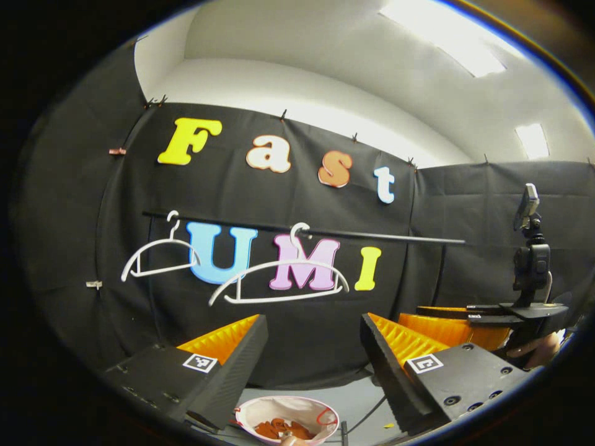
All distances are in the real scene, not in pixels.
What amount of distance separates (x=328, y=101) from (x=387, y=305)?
6.640 ft

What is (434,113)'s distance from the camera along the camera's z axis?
66.13 inches

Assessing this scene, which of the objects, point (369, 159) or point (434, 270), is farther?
point (369, 159)

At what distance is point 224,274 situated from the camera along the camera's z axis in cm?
84.7

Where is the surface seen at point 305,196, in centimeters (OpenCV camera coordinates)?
(3.9, -15.8, 101.1)

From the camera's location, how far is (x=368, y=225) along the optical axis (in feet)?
3.37

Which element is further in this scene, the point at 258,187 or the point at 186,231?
the point at 258,187

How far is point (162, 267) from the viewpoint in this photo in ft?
2.47

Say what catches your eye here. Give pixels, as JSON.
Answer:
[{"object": "small white hamper", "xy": [290, 401]}, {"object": "black rail", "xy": [352, 235]}]

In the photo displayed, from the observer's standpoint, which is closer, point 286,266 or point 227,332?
point 227,332

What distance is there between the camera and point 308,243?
38.39 inches

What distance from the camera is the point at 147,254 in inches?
28.80

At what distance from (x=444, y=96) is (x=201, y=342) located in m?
2.73

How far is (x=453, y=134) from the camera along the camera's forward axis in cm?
185.8

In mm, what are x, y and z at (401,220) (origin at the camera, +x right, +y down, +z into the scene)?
(607, -20, 1048)

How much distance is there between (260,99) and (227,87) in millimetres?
312

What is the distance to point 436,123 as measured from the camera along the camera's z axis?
6.048 ft

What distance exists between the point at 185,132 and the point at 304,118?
0.73 m
